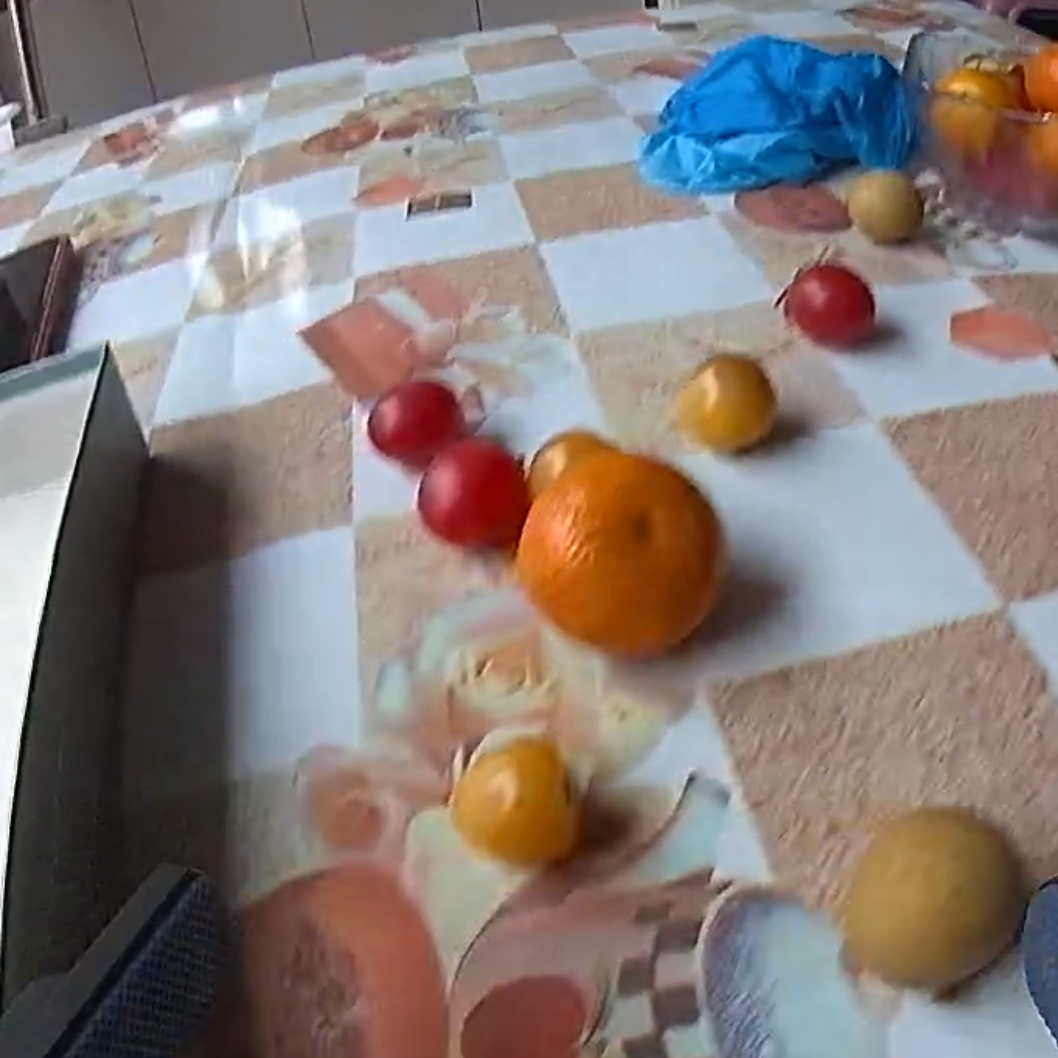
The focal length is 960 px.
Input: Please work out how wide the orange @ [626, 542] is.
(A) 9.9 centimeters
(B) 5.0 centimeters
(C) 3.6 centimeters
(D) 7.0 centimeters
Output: C
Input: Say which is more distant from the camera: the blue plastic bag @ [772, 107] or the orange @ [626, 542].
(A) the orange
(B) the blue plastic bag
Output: B
